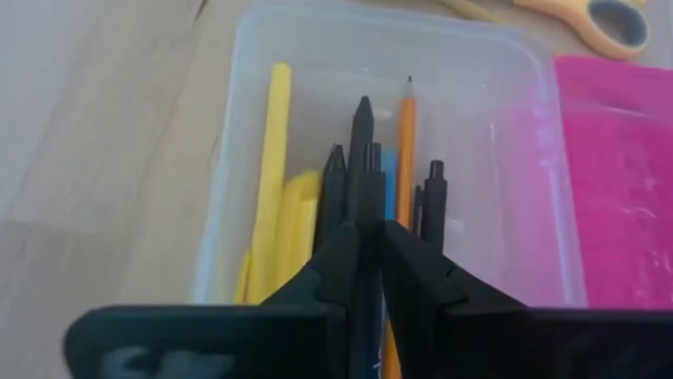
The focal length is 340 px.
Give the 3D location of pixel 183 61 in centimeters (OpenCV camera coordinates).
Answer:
(-7.1, -5.9, 15.9)

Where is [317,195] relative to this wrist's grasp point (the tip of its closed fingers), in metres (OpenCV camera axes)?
(-0.019, -0.016, 0.039)

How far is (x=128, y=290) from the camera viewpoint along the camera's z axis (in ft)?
0.428

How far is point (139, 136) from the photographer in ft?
0.479

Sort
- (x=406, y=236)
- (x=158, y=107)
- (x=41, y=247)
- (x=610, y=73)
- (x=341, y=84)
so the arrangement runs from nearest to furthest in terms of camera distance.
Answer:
(x=406, y=236)
(x=41, y=247)
(x=158, y=107)
(x=341, y=84)
(x=610, y=73)

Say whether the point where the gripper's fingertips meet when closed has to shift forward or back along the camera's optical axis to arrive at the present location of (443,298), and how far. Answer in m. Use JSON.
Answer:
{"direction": "back", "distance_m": 0.045}

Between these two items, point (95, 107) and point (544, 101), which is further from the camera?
point (544, 101)

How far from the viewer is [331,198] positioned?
147 millimetres

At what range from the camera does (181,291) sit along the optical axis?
0.439 ft

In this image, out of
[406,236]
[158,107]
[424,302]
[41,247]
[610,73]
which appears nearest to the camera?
[424,302]

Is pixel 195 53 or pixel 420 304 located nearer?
pixel 420 304

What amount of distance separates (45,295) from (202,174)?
0.232 feet

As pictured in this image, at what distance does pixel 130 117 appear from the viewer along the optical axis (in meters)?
0.147

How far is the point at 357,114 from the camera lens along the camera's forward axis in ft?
0.548

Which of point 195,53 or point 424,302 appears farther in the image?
point 195,53

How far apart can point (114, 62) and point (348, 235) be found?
136 mm

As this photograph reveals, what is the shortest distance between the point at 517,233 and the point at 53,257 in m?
0.201

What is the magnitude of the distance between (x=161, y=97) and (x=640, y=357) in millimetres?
171

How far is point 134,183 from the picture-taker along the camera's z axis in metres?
0.141

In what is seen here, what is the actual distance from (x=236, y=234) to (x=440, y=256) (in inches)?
3.53

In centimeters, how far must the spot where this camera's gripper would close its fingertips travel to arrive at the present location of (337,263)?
3.2

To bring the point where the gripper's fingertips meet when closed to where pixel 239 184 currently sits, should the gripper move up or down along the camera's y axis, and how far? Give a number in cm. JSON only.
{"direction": "up", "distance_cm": 2.1}

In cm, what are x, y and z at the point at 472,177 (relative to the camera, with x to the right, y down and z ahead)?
(6.9, -0.6, 17.4)

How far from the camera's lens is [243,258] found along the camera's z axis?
0.462 feet

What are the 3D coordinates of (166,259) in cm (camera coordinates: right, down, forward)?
(-6.7, 2.8, 13.6)

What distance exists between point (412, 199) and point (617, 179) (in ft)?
0.405

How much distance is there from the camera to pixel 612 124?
0.198m
